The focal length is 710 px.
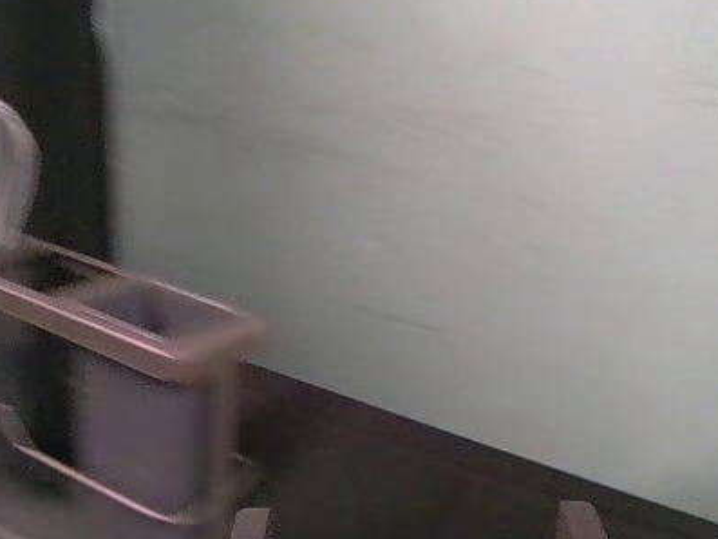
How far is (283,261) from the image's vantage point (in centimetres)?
95.9

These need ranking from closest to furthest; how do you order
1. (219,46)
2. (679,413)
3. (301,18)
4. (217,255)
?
(679,413)
(301,18)
(219,46)
(217,255)

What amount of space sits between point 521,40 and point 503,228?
20.5 centimetres

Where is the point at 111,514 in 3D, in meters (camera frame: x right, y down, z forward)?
(-0.122, 0.121, 0.351)

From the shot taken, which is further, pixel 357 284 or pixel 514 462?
pixel 357 284

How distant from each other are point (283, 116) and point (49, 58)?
0.336m

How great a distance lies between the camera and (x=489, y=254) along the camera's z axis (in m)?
0.826

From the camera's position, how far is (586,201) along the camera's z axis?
761 millimetres

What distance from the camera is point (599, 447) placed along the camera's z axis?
82.3cm

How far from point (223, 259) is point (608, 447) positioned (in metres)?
0.559

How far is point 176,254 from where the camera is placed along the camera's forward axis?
1.043m

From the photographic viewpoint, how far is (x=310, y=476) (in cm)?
49.4

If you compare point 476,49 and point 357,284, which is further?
point 357,284

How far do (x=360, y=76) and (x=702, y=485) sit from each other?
60.4cm

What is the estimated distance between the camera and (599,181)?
0.749 meters

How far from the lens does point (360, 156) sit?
868 millimetres

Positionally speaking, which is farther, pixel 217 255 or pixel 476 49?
pixel 217 255

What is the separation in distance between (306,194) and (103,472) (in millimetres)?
607

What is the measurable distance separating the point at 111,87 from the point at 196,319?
30.85 inches

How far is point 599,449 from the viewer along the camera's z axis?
2.703 ft

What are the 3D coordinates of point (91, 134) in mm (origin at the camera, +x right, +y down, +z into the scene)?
(-375, -189, 997)

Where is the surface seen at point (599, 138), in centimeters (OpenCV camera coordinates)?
(25.1, -13.7, 73.9)

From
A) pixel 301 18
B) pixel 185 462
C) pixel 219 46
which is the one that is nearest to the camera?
pixel 185 462
